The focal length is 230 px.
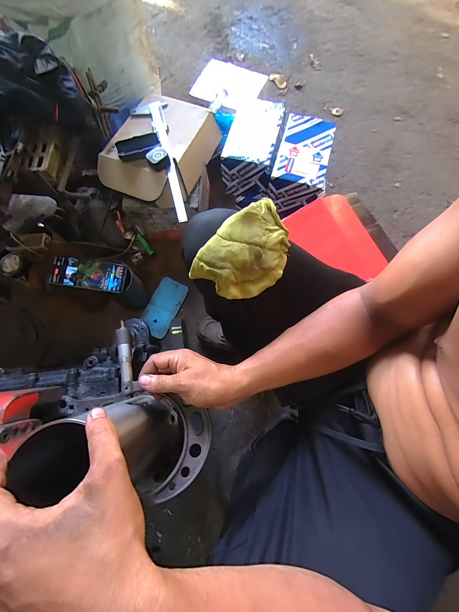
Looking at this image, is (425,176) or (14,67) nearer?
(14,67)

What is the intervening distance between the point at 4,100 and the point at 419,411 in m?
0.830

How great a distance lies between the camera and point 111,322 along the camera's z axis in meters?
0.719

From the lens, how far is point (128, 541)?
0.489 feet

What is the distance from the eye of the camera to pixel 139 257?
29.59 inches

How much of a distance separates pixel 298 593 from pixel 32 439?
25.6 centimetres

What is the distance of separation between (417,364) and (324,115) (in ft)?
3.610

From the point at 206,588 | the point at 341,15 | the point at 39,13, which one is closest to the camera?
the point at 206,588

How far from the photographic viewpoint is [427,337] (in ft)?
0.935

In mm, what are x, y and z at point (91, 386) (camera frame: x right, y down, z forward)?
(-243, 141, 410)

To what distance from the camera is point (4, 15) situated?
0.626 m

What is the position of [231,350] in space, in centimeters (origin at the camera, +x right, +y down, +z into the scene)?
(0.5, 12.1, 63.3)

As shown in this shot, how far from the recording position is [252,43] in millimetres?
1087

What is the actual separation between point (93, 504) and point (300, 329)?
0.895ft

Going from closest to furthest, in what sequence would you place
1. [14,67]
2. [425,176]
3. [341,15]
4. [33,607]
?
[33,607], [14,67], [425,176], [341,15]

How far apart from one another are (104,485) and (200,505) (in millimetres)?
631

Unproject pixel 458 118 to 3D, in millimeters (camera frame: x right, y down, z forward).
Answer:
(900, -737, 914)

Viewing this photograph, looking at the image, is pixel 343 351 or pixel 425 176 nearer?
pixel 343 351

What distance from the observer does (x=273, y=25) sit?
1.112 m

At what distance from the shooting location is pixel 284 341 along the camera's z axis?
1.050 ft

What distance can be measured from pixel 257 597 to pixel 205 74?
50.16 inches

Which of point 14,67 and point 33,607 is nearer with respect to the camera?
point 33,607

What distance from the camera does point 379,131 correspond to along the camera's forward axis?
917mm
